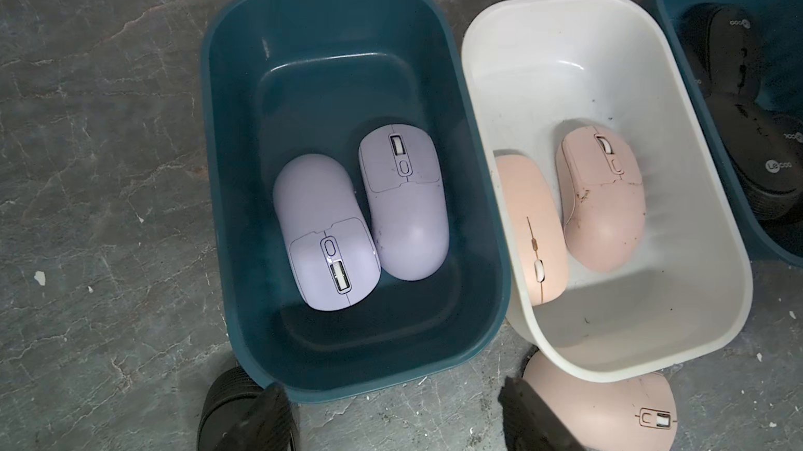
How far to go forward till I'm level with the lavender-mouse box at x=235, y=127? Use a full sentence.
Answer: Only counting the approach direction, the lavender-mouse box at x=235, y=127 is forward of the fingertip plane by 181 millimeters.
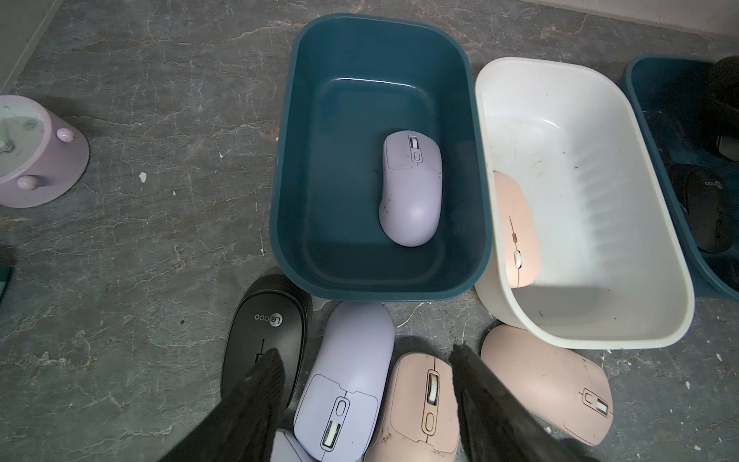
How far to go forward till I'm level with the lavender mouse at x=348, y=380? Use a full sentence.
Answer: Only counting the approach direction, the lavender mouse at x=348, y=380 is forward of the fingertip plane by 55 millimeters.
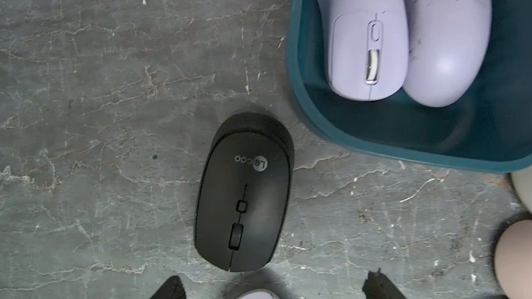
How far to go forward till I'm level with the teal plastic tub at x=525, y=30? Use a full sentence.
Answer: Only counting the approach direction, the teal plastic tub at x=525, y=30 is forward of the fingertip plane by 133 millimeters.
